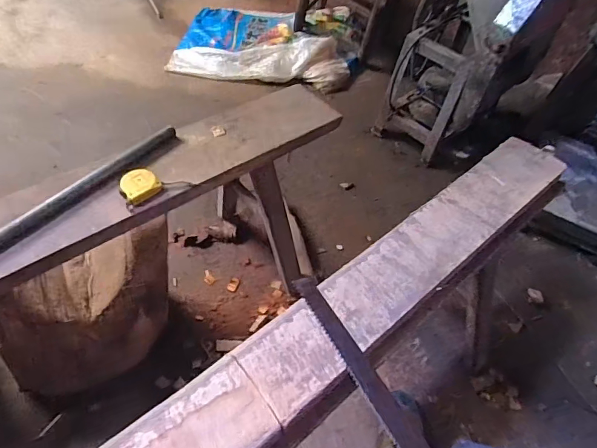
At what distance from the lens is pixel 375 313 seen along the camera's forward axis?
56.5 centimetres

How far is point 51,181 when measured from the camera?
2.289 ft

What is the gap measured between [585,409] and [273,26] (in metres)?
1.798

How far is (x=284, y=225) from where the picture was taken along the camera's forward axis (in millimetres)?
997

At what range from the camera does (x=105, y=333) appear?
81.2cm

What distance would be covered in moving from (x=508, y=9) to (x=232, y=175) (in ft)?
2.887

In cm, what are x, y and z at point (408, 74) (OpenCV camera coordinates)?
(40.4, -55.1, 156.5)

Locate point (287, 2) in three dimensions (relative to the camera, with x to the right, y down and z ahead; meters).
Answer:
(-0.059, -1.140, 2.158)

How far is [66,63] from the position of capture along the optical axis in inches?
71.37

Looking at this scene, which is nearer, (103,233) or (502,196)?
(103,233)

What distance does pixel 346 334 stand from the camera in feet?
1.774

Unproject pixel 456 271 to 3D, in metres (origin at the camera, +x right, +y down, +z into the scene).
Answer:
(0.234, 0.070, 0.645)

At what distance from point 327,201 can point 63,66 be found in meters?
1.347

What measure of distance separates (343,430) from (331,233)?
548 millimetres

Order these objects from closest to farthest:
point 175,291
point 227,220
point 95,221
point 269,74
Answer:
point 95,221 < point 175,291 < point 227,220 < point 269,74

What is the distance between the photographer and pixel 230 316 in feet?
3.622

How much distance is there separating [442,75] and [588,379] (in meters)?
0.999

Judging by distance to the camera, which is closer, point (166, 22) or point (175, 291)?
point (175, 291)

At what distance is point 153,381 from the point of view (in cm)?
97.3

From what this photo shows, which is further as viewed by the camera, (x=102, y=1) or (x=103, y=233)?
(x=102, y=1)

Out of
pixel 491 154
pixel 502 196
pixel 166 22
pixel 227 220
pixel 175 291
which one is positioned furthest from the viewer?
pixel 166 22

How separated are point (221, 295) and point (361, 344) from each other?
0.669 meters

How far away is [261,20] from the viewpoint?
6.765 ft
